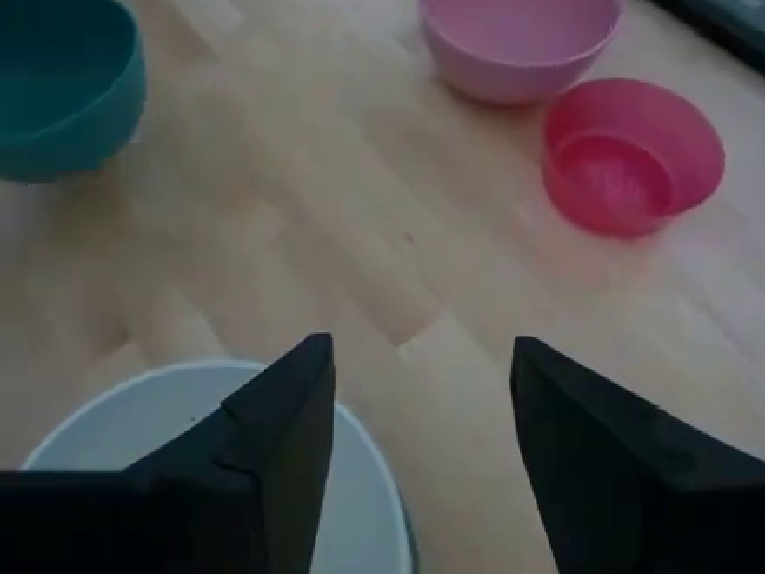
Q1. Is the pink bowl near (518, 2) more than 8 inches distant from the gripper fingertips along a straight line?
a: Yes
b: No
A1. a

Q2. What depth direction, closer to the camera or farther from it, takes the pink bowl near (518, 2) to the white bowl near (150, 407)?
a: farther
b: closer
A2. b

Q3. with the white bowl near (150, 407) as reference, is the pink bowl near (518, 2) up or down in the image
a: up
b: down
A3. a

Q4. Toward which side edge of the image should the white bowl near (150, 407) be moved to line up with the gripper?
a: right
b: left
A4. a

